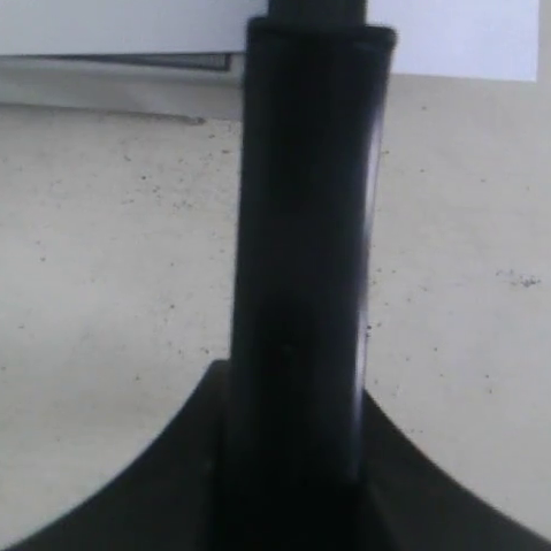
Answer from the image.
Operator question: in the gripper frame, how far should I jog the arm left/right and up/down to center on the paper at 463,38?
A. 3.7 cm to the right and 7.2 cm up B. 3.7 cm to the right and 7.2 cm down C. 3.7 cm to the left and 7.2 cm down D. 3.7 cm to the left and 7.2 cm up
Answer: A
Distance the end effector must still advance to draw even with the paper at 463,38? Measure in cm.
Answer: 1.8 cm
